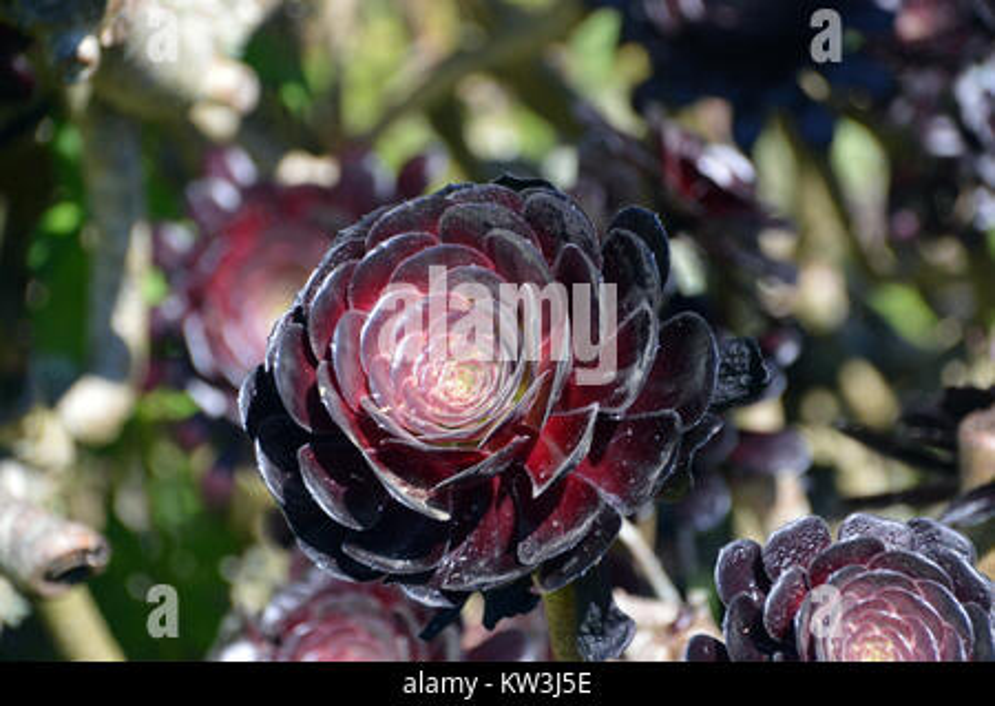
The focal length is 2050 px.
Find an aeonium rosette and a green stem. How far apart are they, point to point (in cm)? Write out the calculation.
Aeonium rosette: pixel (480, 390), depth ≈ 60.5 cm
Green stem: pixel (562, 623), depth ≈ 63.4 cm
Difference across the image ≈ 7.7 cm
Depth difference = 63.4 - 60.5 = 2.9 cm
Total distance = √(difference across the image² + depth difference²) = √(7.7² + 2.9²) = 8.2 cm
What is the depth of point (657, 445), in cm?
59.4
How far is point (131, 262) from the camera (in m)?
0.89
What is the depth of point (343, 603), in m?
0.75
